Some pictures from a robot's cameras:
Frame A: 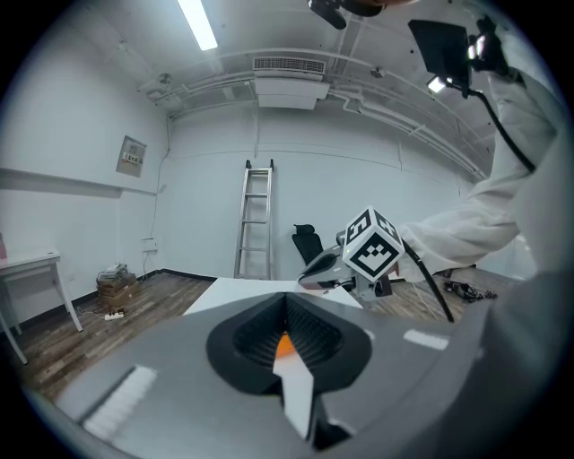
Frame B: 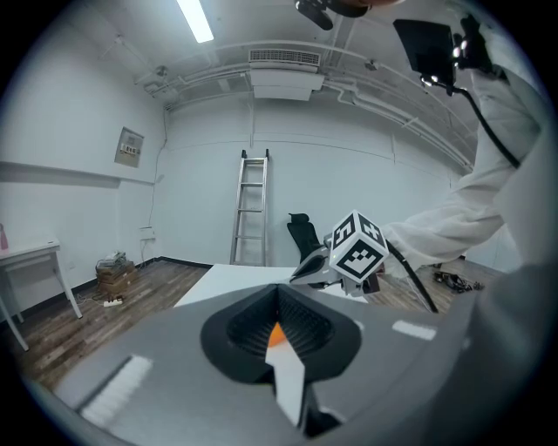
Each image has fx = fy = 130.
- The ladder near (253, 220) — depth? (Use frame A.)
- 1.64 metres.
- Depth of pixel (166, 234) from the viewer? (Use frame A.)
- 1.77 metres.
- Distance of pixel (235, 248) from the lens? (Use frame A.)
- 1.82 metres.
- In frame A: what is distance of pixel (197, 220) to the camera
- 1.78 metres.
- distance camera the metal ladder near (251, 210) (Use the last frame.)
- 1.62 metres.
